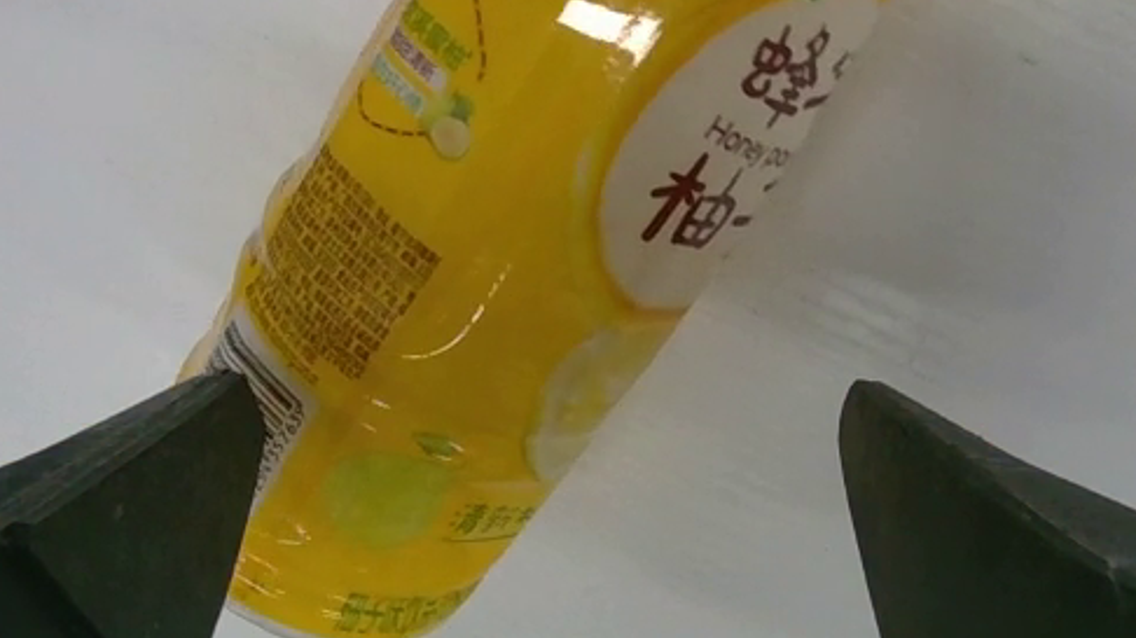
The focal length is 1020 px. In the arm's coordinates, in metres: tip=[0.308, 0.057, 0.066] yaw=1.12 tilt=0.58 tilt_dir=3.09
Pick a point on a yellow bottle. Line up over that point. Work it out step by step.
Yellow bottle: pixel (627, 22)
Spot straight below the gripper: (544, 397)
Error right in the image: about 0.011 m
Error up in the image: about 0.054 m
Image right, in the arm's axes = (cos(yaw), sin(yaw)) = (cos(1.12), sin(1.12)) = (0.436, 0.900)
Image up, in the arm's axes = (-sin(yaw), cos(yaw)) = (-0.900, 0.436)
Move = error right * image right + error up * image up = 0.011 * (0.436, 0.900) + 0.054 * (-0.900, 0.436) = (-0.044, 0.033) m
Goal = tip + move = (0.308, 0.057) + (-0.044, 0.033) = (0.264, 0.090) m
Distance to move = sqrt((-0.044)^2 + 0.033^2) = 0.055 m
Lined up to begin with (within 0.02 m)? 0.055 >= 0.02, so no
